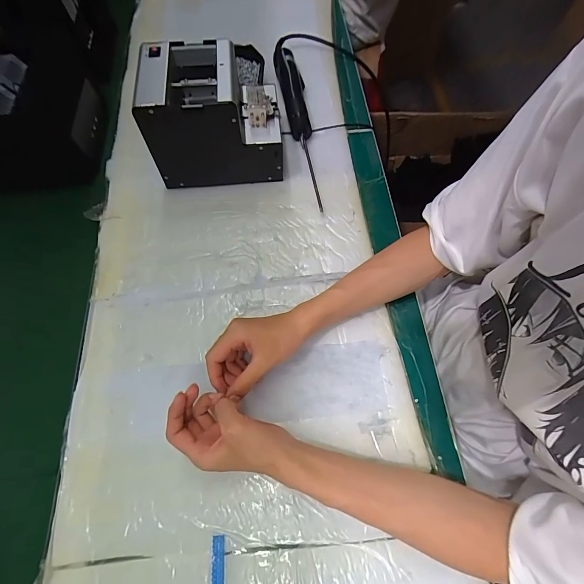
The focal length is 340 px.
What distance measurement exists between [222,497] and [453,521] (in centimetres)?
22.2

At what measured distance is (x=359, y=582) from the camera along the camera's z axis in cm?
32.6

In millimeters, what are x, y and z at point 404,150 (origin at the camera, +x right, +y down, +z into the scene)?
(400, -504, 1210)

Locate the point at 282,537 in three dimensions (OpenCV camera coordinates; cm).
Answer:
(-1.0, 24.6, 34.2)

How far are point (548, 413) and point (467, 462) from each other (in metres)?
0.23

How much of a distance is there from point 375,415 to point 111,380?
313 mm

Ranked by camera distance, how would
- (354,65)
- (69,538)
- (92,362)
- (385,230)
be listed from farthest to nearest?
(354,65)
(385,230)
(92,362)
(69,538)

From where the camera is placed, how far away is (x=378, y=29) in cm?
112.6

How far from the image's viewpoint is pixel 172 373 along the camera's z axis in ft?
1.36

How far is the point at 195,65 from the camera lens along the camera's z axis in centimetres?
47.7

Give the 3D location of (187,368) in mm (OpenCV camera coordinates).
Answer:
(-128, 94, 416)

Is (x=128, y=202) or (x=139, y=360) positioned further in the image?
(x=128, y=202)

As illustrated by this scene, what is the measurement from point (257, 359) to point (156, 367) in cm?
14.1

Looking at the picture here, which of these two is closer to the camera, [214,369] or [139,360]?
[214,369]

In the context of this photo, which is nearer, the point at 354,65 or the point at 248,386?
the point at 248,386

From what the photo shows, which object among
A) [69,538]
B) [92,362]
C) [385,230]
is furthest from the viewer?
[385,230]

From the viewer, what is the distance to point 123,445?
381 mm

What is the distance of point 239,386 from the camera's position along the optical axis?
356 mm

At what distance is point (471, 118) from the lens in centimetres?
112.4

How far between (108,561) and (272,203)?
46.4 centimetres

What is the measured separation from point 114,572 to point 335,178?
1.805ft

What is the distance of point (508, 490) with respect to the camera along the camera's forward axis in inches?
17.05

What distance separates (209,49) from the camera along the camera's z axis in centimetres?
45.3
